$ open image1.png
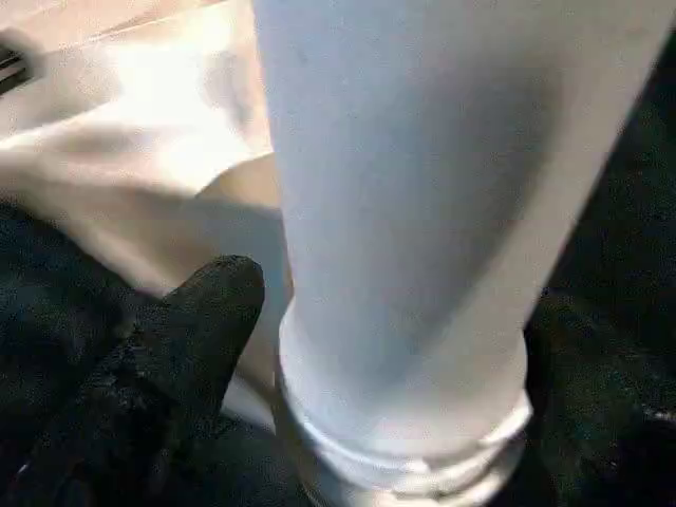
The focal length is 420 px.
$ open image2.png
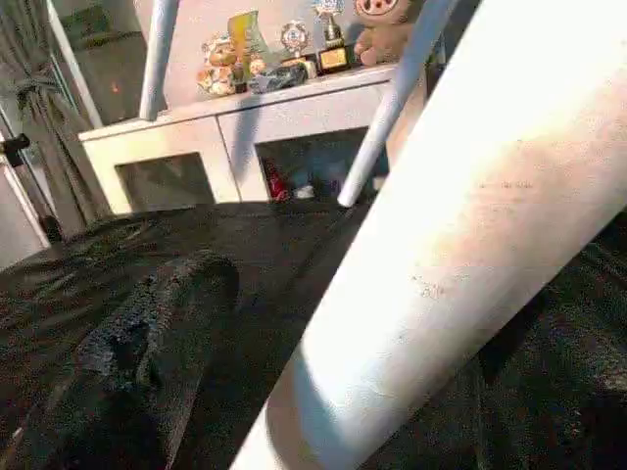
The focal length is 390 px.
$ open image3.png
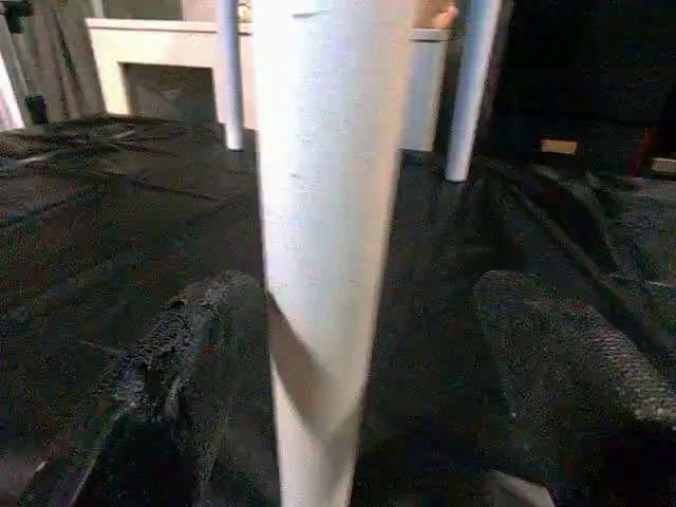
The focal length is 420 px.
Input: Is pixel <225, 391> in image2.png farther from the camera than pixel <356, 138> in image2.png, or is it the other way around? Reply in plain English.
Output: Of pixel <225, 391> in image2.png and pixel <356, 138> in image2.png, the one with the larger depth is pixel <356, 138> in image2.png.
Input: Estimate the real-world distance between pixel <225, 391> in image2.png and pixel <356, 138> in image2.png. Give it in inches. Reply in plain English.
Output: As the crow flies, pixel <225, 391> in image2.png to pixel <356, 138> in image2.png is 18.6 inches.
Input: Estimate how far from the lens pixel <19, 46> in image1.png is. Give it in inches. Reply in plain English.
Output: Pixel <19, 46> in image1.png appears at a camera distance of 10.7 inches.
